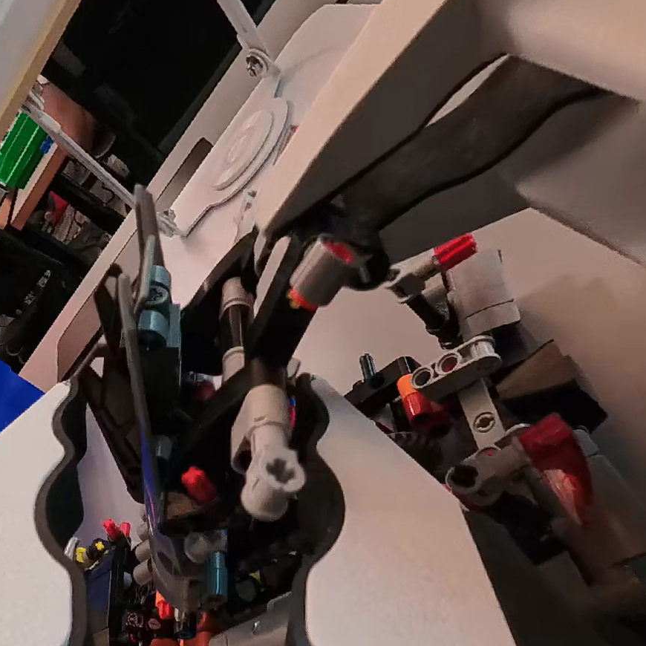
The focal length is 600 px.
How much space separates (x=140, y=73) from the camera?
121.3 cm

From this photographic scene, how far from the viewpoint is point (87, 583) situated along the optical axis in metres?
0.222

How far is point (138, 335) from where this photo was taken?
0.117m

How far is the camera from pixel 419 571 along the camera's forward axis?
0.081 m

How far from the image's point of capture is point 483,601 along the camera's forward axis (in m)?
0.078

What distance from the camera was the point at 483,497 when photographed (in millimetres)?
128
